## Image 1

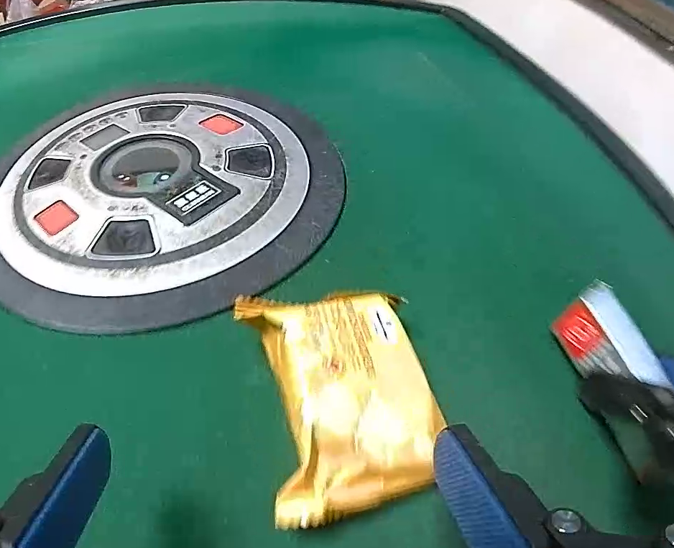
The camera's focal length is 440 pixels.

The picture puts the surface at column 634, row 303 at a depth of 22.8 cm.
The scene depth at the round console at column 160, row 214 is 20.6 cm.
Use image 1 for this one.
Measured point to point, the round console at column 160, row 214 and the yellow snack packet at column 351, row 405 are 13.6 cm apart.
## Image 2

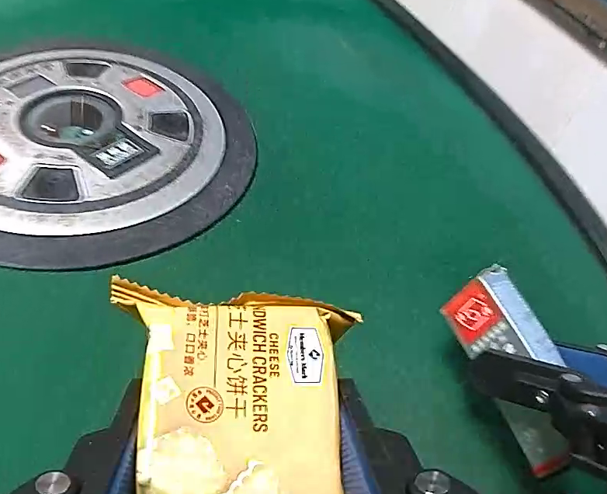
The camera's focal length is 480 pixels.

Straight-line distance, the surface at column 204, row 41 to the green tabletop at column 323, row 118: 12.9 cm.
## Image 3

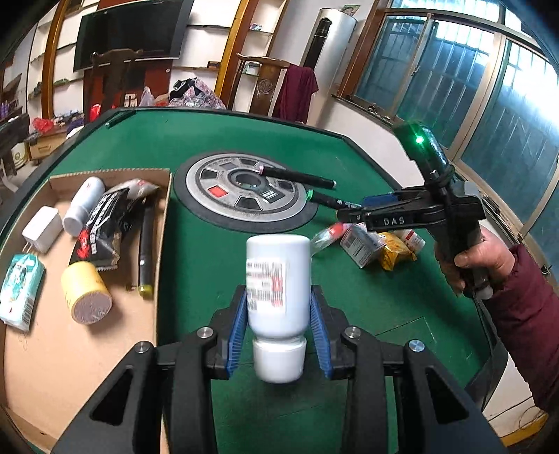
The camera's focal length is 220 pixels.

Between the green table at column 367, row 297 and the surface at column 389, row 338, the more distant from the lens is the green table at column 367, row 297.
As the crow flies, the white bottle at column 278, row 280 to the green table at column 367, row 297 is 16.9 cm.
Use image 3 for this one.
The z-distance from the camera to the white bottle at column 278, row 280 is 9.7 cm.
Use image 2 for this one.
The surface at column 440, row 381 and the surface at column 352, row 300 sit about 5.8 cm from each other.
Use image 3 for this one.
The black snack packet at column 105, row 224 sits 14.0 cm from the camera.
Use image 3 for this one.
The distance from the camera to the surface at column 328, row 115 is 191.8 cm.
